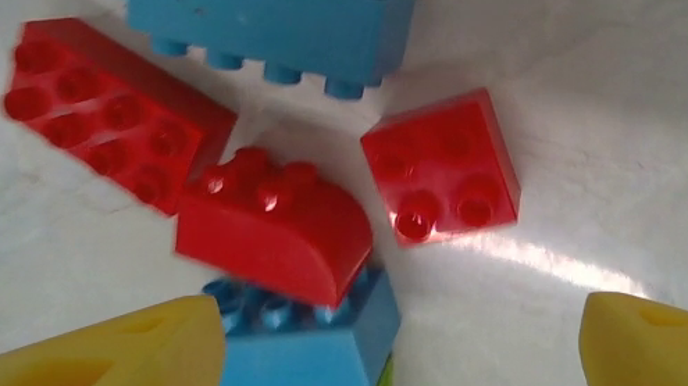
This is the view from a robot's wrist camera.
Q: Assuming the lens faces north, is the red curved brick at <273, 220> east or west of the red square brick at <442, 164>?
1: east 2: west
A: 2
Q: Viewing this image upside down (turned, not mirrored), which side of the red curved brick at <273, 220> is the red square brick at <442, 164> on, right or left?
1: left 2: right
A: 1
